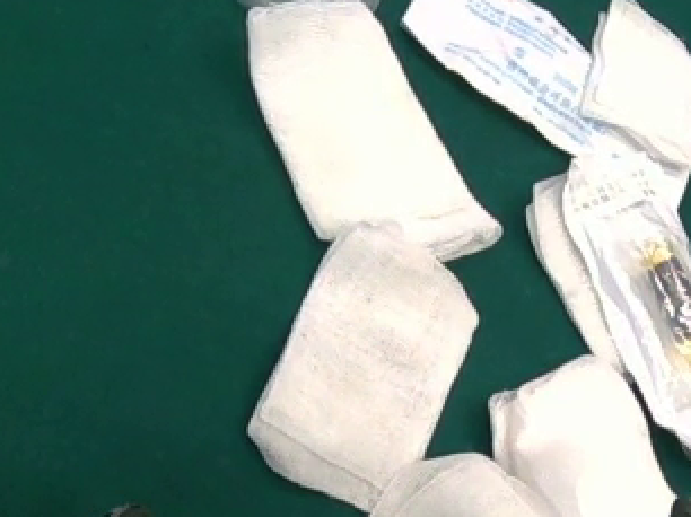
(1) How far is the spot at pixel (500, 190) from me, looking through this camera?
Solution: 280 mm.
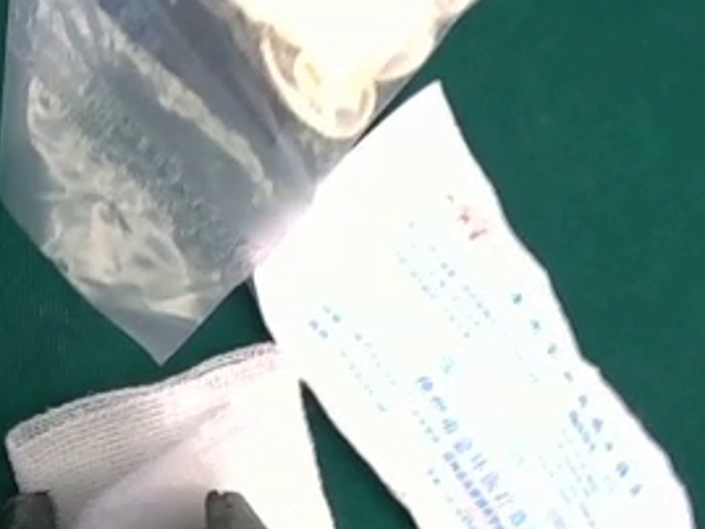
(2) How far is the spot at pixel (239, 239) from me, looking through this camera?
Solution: 159 mm.
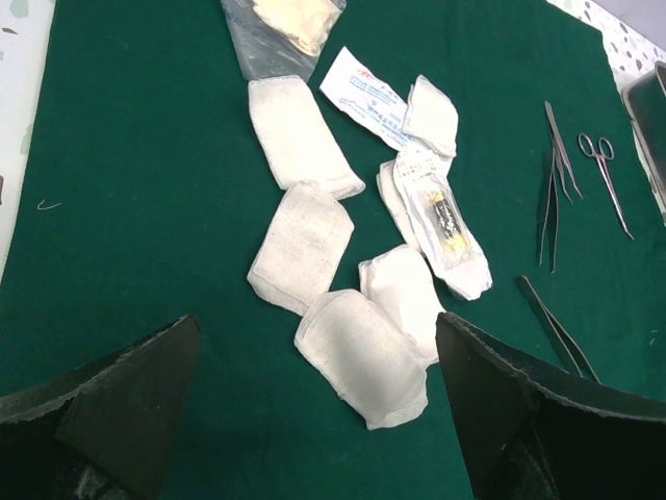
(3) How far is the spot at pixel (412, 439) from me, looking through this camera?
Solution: 233 mm.
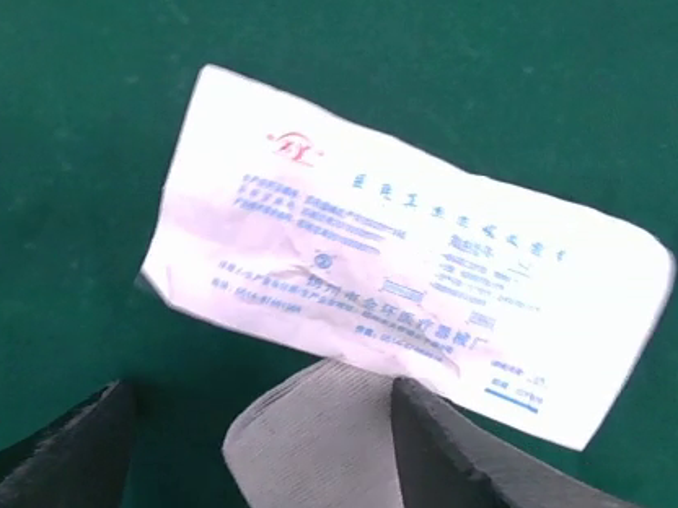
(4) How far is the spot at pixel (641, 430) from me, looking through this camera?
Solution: 159 mm.
